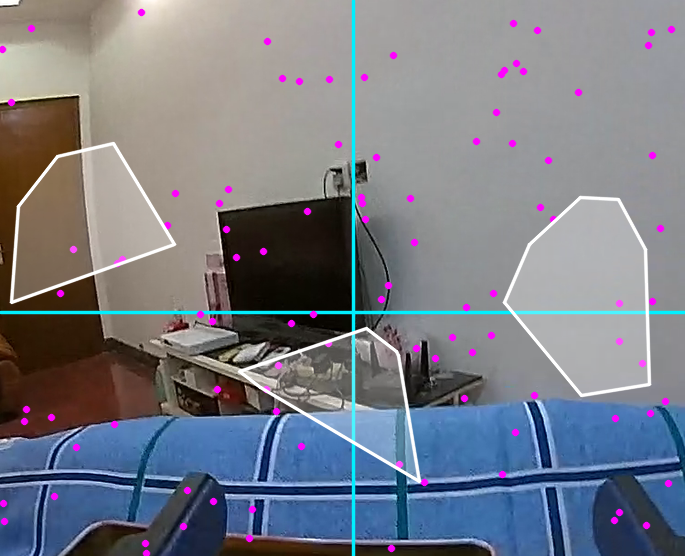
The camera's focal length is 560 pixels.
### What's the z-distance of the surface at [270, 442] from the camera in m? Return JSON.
{"value_m": 0.32}

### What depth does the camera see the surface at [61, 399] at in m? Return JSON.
{"value_m": 3.14}

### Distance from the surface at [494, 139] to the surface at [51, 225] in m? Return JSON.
{"value_m": 3.68}

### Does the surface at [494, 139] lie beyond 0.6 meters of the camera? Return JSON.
{"value": true}

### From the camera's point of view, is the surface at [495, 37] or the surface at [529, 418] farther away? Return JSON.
{"value": "surface at [495, 37]"}

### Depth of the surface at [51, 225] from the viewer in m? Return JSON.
{"value_m": 3.97}

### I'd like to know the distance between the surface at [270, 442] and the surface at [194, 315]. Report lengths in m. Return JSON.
{"value_m": 2.74}

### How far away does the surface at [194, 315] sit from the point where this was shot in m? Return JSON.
{"value_m": 2.95}

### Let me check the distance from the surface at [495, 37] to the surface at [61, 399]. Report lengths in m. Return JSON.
{"value_m": 3.10}

